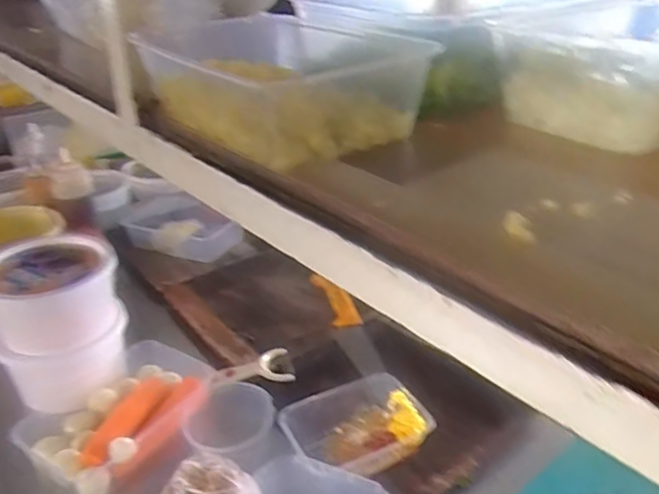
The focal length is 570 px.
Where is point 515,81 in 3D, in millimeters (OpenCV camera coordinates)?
(104, -93, 320)

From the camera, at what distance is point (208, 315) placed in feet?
3.275

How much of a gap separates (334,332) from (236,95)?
2.238 feet

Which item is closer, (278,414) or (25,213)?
(278,414)

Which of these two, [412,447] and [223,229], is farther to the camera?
[223,229]

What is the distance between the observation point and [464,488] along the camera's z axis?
69.5cm

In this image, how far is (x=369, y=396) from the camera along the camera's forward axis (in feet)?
2.569

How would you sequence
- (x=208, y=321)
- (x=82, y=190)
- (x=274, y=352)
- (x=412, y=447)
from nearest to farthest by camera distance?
1. (x=412, y=447)
2. (x=274, y=352)
3. (x=208, y=321)
4. (x=82, y=190)

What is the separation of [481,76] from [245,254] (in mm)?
872

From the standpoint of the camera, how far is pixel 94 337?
78.0 centimetres

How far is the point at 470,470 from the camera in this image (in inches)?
27.46

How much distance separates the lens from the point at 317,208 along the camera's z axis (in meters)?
0.260

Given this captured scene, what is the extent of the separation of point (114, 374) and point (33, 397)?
4.22 inches

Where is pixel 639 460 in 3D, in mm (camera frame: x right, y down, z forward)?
(87, 60, 158)

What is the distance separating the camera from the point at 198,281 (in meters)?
1.083

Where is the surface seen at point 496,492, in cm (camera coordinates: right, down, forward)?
(20.7, 30.3, 70.3)

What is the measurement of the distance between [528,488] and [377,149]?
1.732 feet

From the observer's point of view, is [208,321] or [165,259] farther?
[165,259]

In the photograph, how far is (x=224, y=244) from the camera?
1164mm

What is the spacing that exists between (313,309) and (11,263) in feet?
1.533

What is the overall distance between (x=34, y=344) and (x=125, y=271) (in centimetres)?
28.5

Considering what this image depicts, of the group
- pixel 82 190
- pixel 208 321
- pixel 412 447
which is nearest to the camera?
pixel 412 447

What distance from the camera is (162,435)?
0.746 metres
